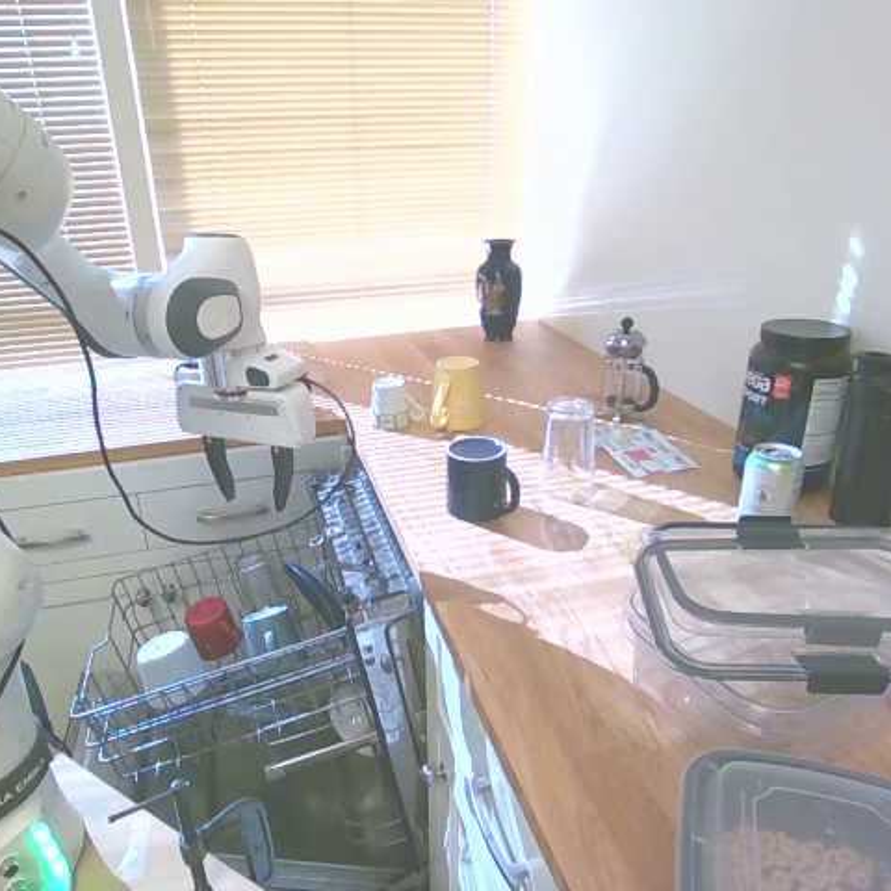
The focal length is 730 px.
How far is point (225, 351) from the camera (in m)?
0.859
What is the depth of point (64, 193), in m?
0.605
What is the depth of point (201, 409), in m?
0.942
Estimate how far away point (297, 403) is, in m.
0.873
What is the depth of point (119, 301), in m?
0.783
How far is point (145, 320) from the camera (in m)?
0.766
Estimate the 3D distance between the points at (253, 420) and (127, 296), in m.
0.212
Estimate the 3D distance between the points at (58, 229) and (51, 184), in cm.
4.6
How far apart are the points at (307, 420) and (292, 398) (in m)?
0.037
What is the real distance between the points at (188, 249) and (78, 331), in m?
0.153
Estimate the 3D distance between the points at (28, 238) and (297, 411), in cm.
35.4
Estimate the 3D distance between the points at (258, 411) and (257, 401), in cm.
1.2
